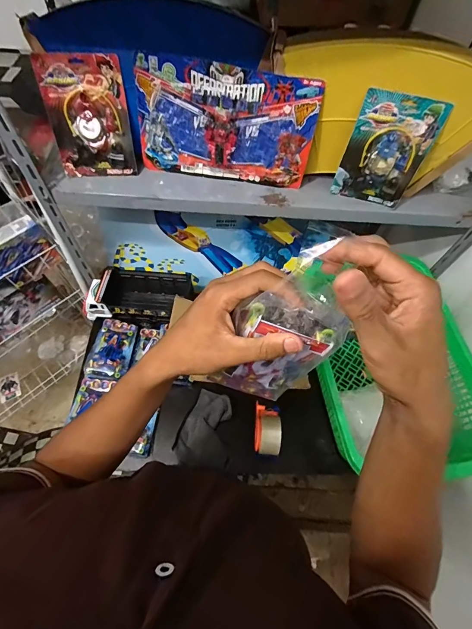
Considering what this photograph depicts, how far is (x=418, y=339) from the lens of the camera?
0.226 meters

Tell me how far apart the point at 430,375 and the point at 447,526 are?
2.823 ft

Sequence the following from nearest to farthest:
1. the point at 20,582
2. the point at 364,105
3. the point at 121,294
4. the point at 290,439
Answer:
the point at 20,582 < the point at 364,105 < the point at 290,439 < the point at 121,294

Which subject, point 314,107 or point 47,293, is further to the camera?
point 47,293

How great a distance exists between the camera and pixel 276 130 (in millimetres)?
623

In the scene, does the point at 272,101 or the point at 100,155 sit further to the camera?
the point at 100,155

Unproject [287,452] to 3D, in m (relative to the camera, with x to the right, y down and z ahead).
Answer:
(0.131, 0.348, 0.821)

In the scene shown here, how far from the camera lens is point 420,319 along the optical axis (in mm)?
230

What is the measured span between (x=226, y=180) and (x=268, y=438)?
0.608 metres

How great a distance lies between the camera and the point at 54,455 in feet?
1.208

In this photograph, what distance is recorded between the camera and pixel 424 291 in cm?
23.1

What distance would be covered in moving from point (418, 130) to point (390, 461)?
59.7cm

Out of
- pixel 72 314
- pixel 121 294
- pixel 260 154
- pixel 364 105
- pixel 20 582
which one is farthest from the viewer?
pixel 72 314

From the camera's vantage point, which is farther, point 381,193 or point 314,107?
point 381,193

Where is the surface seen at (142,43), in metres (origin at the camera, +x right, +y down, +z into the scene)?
(-0.182, -0.528, 0.636)

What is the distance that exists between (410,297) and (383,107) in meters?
0.517

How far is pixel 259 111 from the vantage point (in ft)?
2.031

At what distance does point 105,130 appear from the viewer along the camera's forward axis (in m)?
0.650

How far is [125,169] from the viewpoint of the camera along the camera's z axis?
0.709m

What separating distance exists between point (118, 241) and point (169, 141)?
16.56 inches

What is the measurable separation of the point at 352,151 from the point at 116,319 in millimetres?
739

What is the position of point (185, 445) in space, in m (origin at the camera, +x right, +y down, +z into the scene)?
(-0.129, 0.331, 0.829)

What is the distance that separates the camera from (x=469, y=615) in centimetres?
73.8
